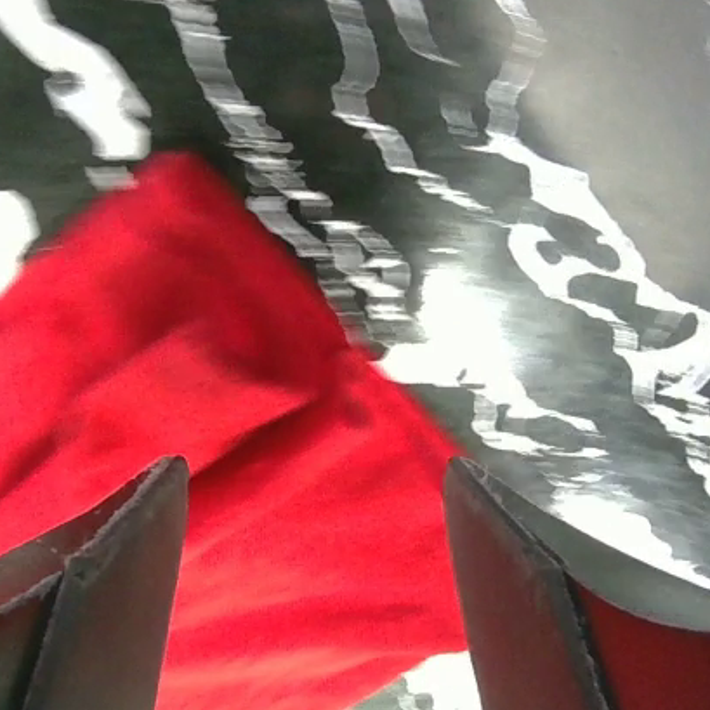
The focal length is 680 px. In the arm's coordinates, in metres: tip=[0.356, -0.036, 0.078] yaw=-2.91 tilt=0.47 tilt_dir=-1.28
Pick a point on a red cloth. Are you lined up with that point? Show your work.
Red cloth: pixel (165, 335)
Going straight down, the gripper lands at: (320, 378)
Error right in the image ~ -0.046 m
Error up in the image ~ 0.012 m
Image right, in the arm's axes = (cos(yaw), sin(yaw)) = (cos(-2.91), sin(-2.91)) = (-0.973, -0.230)
Image up, in the arm's axes = (-sin(yaw), cos(yaw)) = (0.230, -0.973)
Move = error right * image right + error up * image up = -0.046 * (-0.973, -0.230) + 0.012 * (0.230, -0.973) = (0.048, -0.001) m
Goal = tip + move = (0.356, -0.036) + (0.048, -0.001) = (0.404, -0.037) m
Length of the move = sqrt(0.048**2 + (-0.001)**2) = 0.048 m
Lined up (within 0.02 m)? 0.048 >= 0.02, so no
